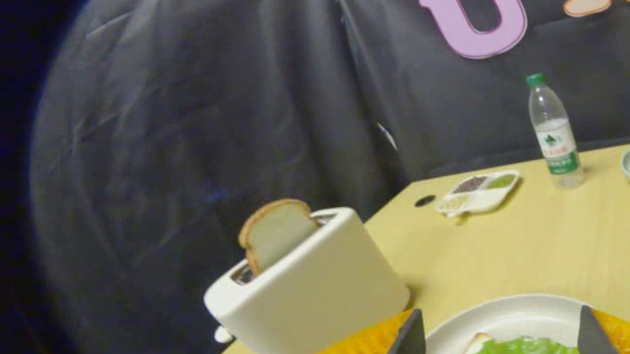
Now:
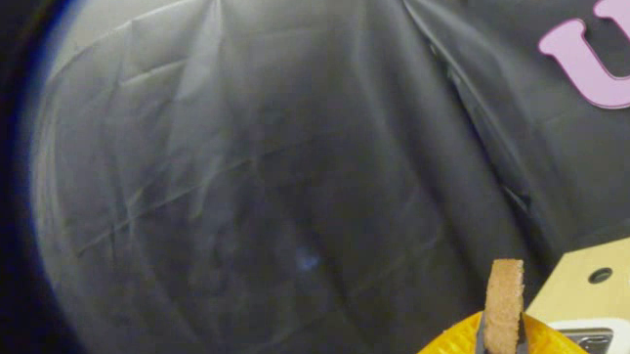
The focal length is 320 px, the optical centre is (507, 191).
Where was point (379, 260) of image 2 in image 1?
[250, 175]
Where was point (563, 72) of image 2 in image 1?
[435, 24]
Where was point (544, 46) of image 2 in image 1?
[423, 0]
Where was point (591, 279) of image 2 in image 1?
[418, 203]
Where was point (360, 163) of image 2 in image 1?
[248, 93]
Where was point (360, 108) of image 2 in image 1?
[258, 46]
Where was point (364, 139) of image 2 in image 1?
[255, 73]
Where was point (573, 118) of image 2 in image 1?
[437, 64]
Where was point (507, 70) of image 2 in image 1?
[390, 19]
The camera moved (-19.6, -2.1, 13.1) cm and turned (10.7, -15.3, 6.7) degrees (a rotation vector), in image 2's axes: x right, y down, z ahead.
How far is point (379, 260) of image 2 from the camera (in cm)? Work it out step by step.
Match in image 1: (250, 175)
Lens distortion: too large to triangulate
Depth by eye: about 66.1 cm
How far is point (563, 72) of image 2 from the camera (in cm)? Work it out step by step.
Match in image 1: (435, 24)
Lens distortion: too large to triangulate
Depth by eye: about 82.9 cm
